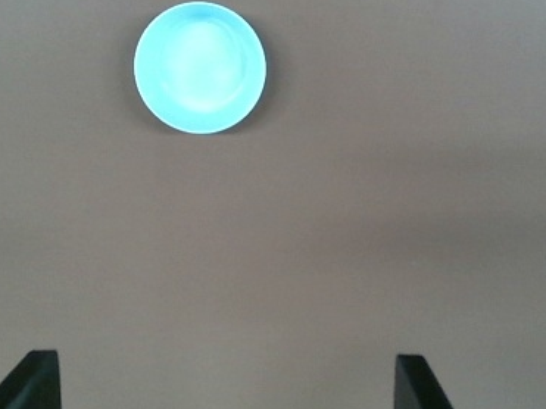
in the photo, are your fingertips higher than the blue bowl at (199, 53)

No.

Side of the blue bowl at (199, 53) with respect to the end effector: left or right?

I'm going with left.

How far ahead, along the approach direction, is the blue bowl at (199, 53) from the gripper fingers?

Still 41.3 centimetres.

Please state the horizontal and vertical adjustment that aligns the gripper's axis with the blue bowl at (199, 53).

Move the gripper 5.5 centimetres left and 11.7 centimetres up.

